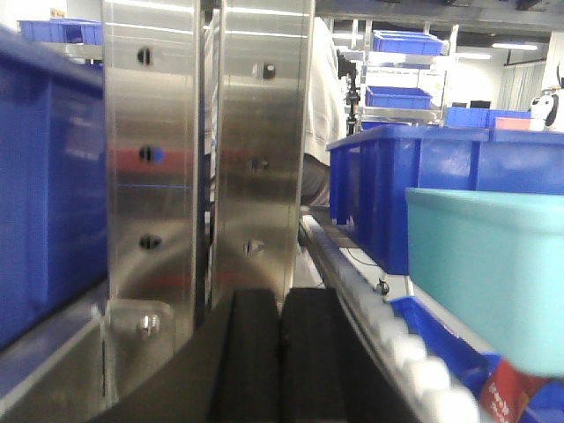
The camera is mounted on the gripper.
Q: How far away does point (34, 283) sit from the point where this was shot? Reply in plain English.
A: Point (34, 283) has a depth from the camera of 27.7 cm.
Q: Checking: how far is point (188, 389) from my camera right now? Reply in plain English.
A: Looking through the camera, point (188, 389) is about 7.6 cm away.
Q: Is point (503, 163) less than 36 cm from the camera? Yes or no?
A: no
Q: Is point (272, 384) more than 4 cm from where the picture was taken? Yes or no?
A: yes
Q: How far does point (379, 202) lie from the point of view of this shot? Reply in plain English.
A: Point (379, 202) lies at roughly 52.7 cm from the camera.
